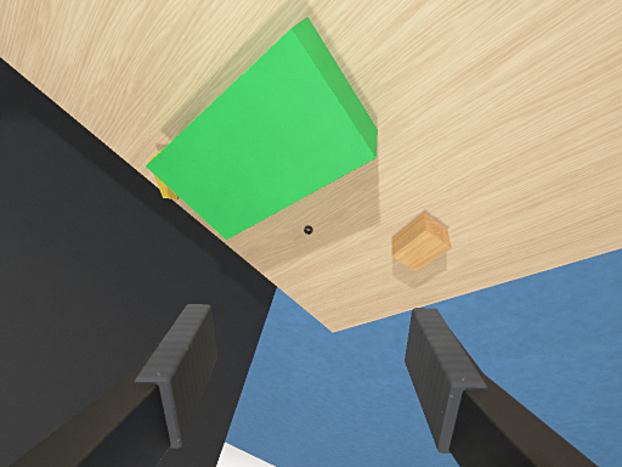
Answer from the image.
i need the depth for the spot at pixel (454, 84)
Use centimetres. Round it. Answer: 33 cm
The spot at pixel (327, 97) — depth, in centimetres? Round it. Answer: 29 cm
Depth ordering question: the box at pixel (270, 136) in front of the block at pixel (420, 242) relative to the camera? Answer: yep
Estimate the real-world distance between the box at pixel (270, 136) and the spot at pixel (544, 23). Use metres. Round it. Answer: 0.27 m
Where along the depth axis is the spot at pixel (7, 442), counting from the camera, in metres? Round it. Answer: 0.47 m
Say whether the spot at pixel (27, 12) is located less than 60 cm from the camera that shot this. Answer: yep
